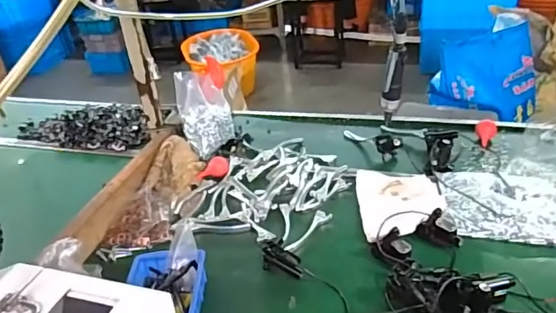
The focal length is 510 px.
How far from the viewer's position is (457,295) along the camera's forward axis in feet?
2.753

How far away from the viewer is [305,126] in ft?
4.735

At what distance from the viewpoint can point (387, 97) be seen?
111.1 cm

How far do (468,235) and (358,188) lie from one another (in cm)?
25.6

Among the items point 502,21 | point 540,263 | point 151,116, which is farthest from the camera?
point 502,21

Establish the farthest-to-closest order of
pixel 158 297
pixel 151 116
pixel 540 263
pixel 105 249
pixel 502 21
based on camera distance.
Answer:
pixel 502 21
pixel 151 116
pixel 105 249
pixel 540 263
pixel 158 297

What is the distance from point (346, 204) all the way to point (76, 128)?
32.74 inches

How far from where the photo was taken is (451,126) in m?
1.318

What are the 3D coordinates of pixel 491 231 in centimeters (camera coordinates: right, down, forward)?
(40.9, 14.4, 97.6)

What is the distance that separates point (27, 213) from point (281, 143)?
0.625 metres

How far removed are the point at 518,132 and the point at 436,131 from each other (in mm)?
189

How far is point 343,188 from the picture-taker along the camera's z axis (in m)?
1.147

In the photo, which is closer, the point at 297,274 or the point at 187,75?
the point at 297,274

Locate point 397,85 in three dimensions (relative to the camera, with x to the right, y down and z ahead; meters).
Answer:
(0.255, -0.152, 1.091)

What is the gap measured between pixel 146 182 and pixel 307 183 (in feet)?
1.224

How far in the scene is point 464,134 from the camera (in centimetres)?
127.3

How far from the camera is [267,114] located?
4.965 ft

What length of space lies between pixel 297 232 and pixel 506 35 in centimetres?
121.2

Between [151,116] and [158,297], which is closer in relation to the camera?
[158,297]

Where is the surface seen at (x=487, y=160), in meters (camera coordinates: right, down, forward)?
(0.491, 0.010, 1.194)

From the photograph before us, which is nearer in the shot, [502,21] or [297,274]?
[297,274]

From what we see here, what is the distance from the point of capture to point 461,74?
1.758 metres

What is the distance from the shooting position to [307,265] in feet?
3.278
